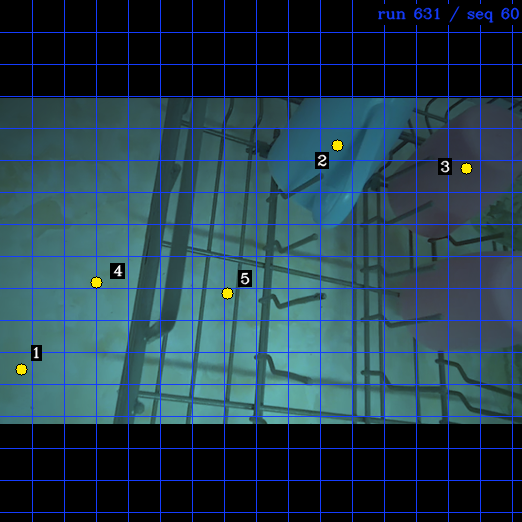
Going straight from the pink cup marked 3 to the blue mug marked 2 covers 10.8 cm.
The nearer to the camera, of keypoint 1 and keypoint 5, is keypoint 1.
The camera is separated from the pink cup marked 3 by 31.7 cm.
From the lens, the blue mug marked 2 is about 28.8 cm away.
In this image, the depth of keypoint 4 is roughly 31.7 cm.
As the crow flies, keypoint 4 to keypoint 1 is 8.0 cm.
